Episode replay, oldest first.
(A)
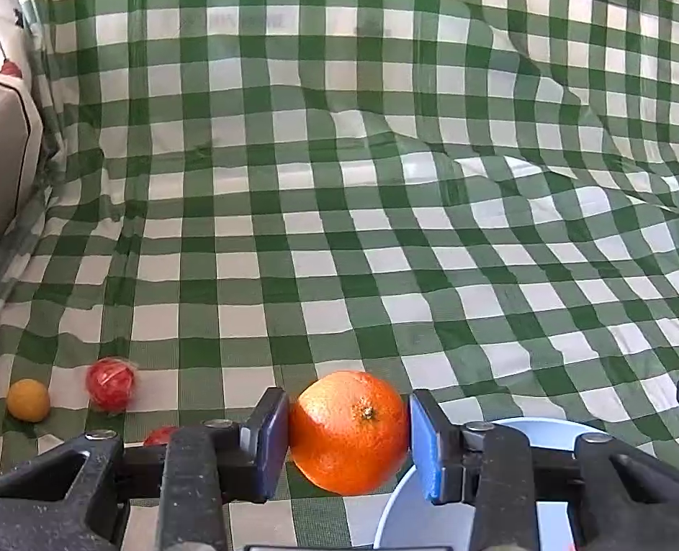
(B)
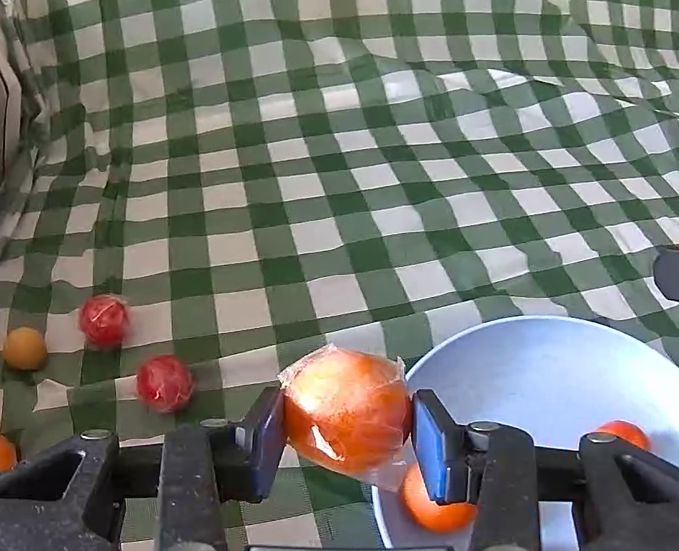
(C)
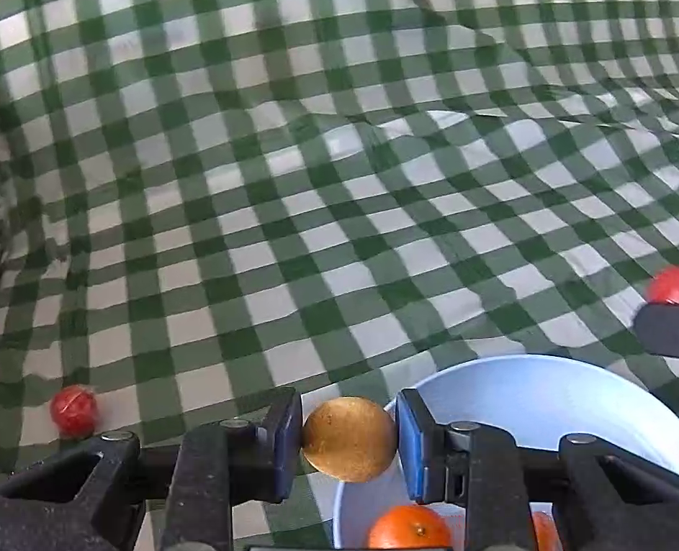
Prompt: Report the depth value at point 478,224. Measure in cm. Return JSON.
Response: {"value_cm": 45.2}

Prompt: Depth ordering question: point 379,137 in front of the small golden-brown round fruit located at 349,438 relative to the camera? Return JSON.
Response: {"value": false}

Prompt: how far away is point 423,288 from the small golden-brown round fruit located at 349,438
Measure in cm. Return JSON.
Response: {"value_cm": 27.0}

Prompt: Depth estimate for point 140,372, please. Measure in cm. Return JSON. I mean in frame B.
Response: {"value_cm": 26.8}

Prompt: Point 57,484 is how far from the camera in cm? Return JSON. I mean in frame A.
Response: {"value_cm": 7.9}

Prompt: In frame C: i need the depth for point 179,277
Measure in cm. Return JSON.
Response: {"value_cm": 42.1}

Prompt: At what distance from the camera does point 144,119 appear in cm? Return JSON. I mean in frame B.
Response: {"value_cm": 48.2}

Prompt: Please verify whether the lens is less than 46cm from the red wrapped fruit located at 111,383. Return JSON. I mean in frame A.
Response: {"value": true}

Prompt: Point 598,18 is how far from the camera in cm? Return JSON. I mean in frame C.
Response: {"value_cm": 62.5}

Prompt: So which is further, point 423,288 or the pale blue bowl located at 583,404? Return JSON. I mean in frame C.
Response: {"value": "point 423,288"}

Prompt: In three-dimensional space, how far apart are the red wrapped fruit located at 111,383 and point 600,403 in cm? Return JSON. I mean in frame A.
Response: {"value_cm": 32.9}

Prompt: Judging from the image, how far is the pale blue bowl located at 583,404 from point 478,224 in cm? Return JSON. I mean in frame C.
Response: {"value_cm": 20.7}

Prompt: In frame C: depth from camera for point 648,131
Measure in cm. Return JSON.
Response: {"value_cm": 51.1}

